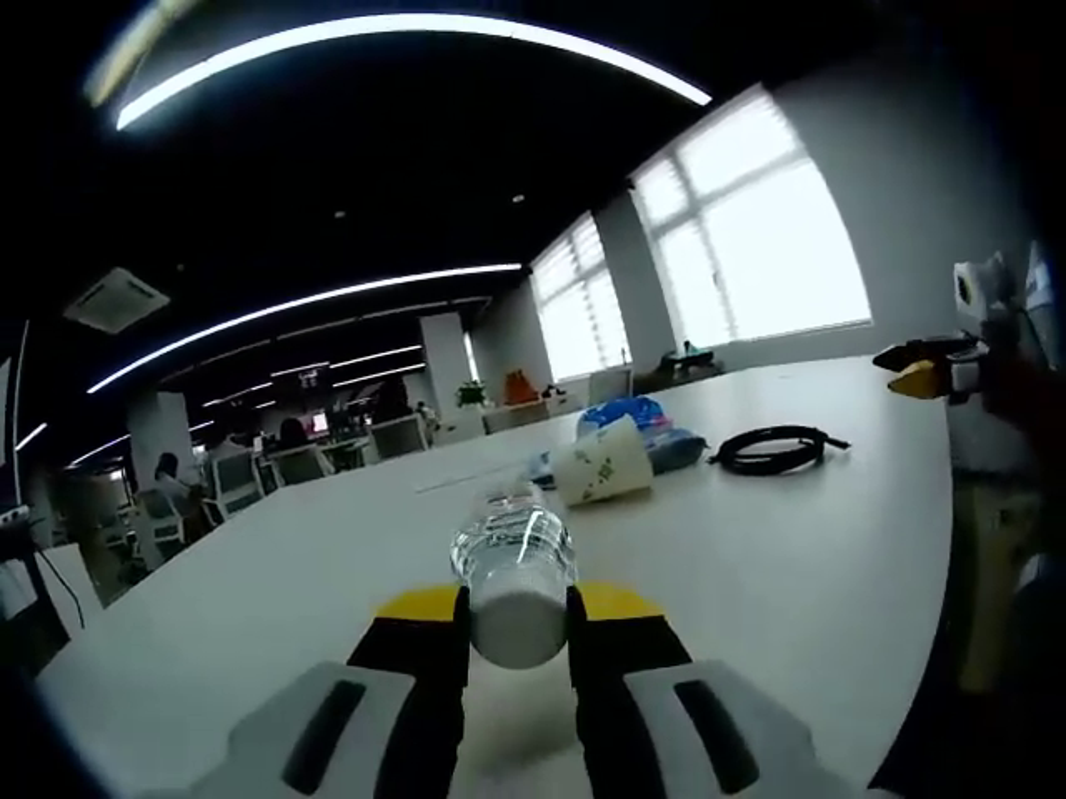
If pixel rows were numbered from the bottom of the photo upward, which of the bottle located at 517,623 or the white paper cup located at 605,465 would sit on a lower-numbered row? the bottle
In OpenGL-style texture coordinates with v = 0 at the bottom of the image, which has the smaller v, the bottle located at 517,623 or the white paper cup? the bottle
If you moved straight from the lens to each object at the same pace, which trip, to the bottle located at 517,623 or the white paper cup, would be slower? the white paper cup
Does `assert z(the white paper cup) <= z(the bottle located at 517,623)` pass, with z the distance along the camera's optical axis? no
